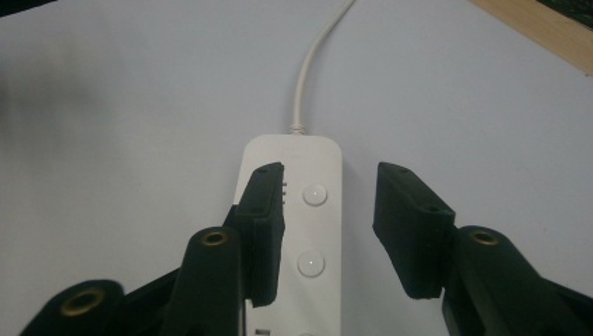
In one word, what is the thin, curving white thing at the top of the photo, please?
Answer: Cable
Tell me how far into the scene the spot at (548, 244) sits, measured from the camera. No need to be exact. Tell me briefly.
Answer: About 202 mm.
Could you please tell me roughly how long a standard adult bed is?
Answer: A standard adult bed is usually about two metres long.
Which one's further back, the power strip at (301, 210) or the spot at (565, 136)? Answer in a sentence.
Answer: The spot at (565, 136) is the farther one.
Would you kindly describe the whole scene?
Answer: A long white object with rounded corners and clear round bumps lies on a pale, plain surface. Two dark gripper fingers reach in from the bottom of the view, on either side of its right edge. A strip of light wood-coloured material shows in the top right corner.
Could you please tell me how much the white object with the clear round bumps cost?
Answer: Sorry, I can't tell its price.
